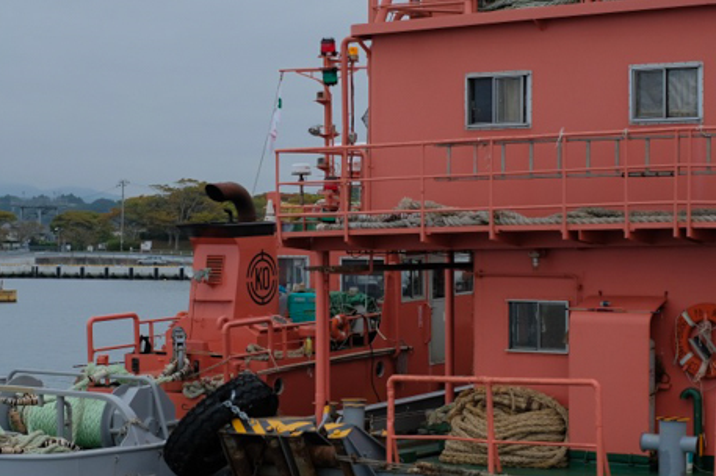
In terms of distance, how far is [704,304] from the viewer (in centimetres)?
1599

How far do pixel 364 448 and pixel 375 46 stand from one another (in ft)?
17.4

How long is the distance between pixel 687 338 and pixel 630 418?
1.15m

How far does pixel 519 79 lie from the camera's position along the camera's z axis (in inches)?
676

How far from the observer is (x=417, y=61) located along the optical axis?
58.2 ft

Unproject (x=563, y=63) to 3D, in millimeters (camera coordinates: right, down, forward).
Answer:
(2446, -2085, 16878)

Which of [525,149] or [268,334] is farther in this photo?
[268,334]

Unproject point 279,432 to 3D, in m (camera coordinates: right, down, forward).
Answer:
(-0.89, 2.21, 16.03)

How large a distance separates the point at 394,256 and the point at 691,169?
6.15 meters

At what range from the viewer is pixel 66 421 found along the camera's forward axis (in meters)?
18.3

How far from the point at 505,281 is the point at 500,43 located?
290cm

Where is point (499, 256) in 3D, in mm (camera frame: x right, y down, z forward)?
(1701, 216, 17144)

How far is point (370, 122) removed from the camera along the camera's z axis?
1822cm

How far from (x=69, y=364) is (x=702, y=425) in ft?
120

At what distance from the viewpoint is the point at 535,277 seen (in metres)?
16.9

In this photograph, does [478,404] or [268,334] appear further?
[268,334]

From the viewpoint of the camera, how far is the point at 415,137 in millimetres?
17807

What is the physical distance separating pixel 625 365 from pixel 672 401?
936 millimetres

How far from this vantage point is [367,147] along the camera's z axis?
56.4 feet

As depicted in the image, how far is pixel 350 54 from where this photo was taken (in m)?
20.9

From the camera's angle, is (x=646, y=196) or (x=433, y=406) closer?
(x=646, y=196)
